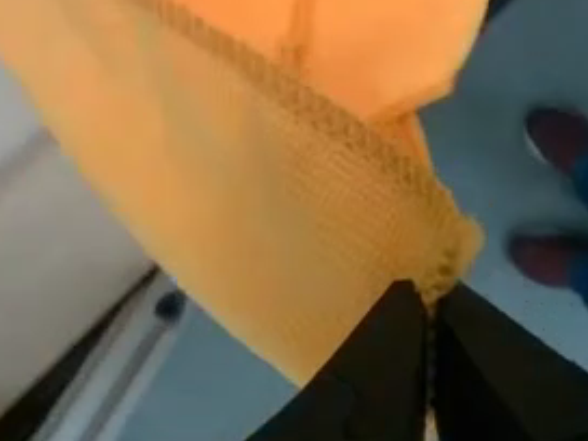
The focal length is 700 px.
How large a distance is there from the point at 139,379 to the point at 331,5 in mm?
152

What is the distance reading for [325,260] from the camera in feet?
0.460

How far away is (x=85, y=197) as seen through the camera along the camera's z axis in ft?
0.898

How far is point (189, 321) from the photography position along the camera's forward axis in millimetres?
290

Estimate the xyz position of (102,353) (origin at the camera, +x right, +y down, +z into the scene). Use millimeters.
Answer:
(-70, 49, 269)

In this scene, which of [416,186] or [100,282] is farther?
[100,282]

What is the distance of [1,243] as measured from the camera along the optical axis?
0.900ft

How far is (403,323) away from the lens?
86mm

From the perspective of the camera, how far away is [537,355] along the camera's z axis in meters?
0.075

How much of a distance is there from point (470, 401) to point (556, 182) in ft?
4.402

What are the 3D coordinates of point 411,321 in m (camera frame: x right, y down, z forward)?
(0.015, 0.012, 0.087)

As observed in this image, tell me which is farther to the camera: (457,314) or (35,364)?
(35,364)

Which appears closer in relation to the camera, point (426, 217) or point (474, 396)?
point (474, 396)

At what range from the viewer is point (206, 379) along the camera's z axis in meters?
0.307

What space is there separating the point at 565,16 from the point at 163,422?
1145 millimetres

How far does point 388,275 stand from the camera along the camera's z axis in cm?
12.6

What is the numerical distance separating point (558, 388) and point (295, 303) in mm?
87

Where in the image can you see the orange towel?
(431,251)
